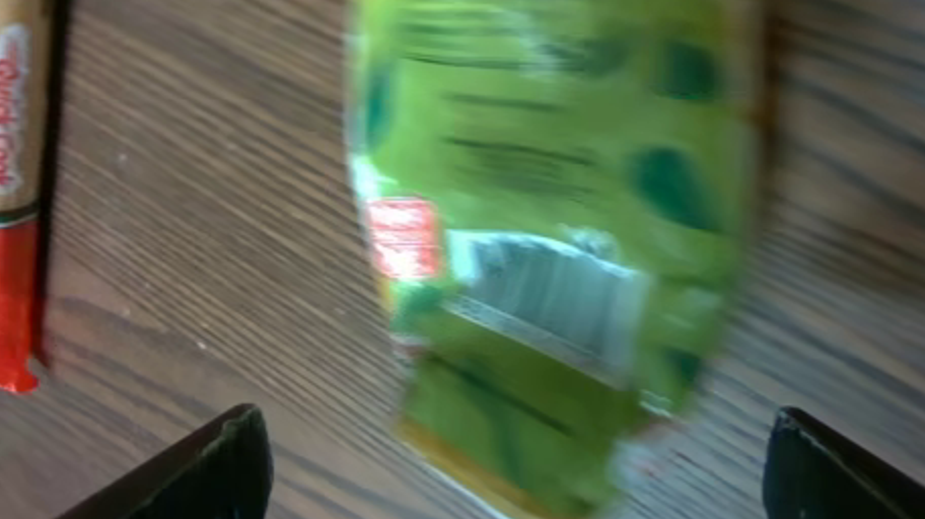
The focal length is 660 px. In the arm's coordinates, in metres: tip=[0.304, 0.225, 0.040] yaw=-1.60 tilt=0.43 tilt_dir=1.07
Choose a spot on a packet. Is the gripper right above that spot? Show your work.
Packet: at (552, 136)
Going straight down, the gripper lands at: (524, 426)
Offset right in the picture: about 0.002 m
Offset up in the picture: about 0.043 m
Picture right, in the arm's axes = (cos(yaw), sin(yaw)) = (cos(-1.60), sin(-1.60)) = (-0.029, -1.000)
Picture up, in the arm's axes = (-sin(yaw), cos(yaw)) = (1.000, -0.029)
Move = offset right * picture right + offset up * picture up = 0.002 * (-0.029, -1.000) + 0.043 * (1.000, -0.029) = (0.043, -0.003) m
Goal = tip + move = (0.304, 0.225) + (0.043, -0.003) = (0.347, 0.222) m
Distance to move = sqrt(0.043^2 + (-0.003)^2) = 0.043 m
Lined up (within 0.02 m)? 0.043 >= 0.02, so no
